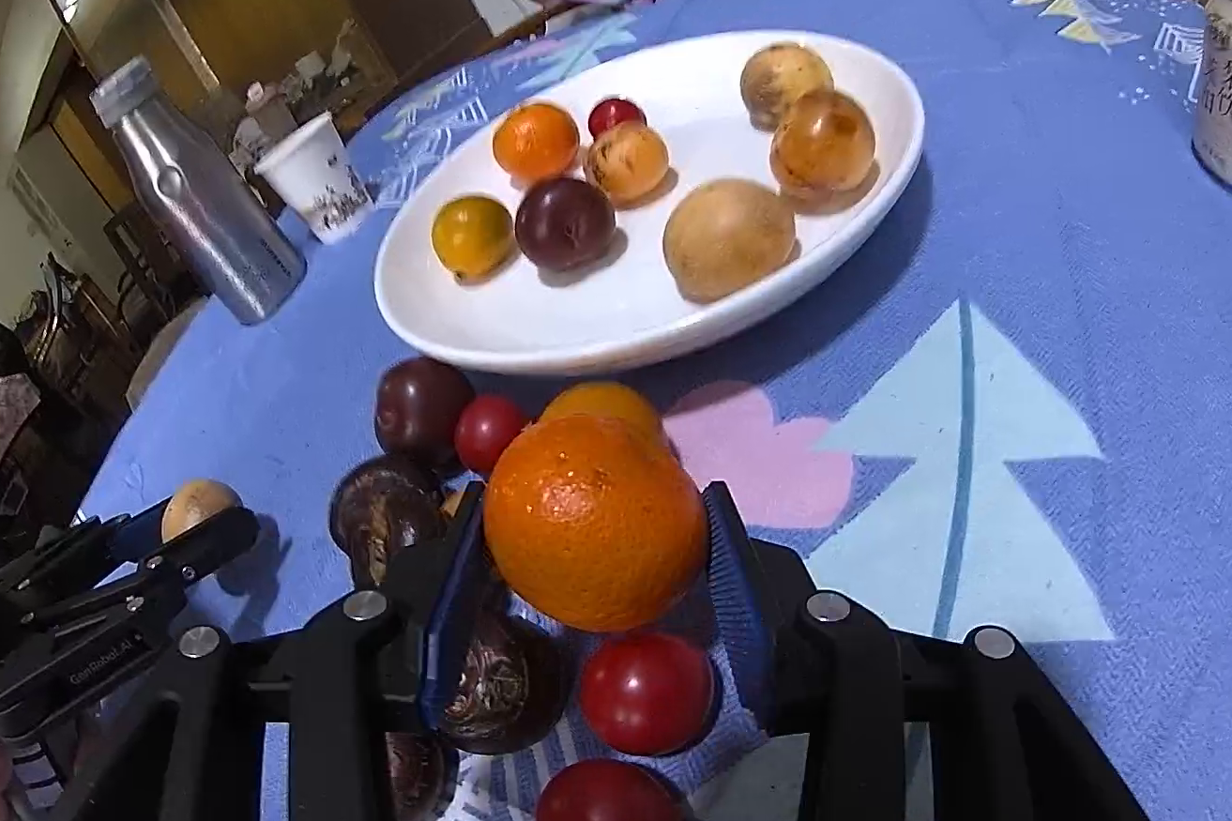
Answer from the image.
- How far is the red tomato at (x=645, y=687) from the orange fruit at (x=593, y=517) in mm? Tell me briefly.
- Somewhere around 42 millimetres.
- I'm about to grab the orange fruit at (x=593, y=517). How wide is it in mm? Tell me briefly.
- Roughly 44 millimetres.
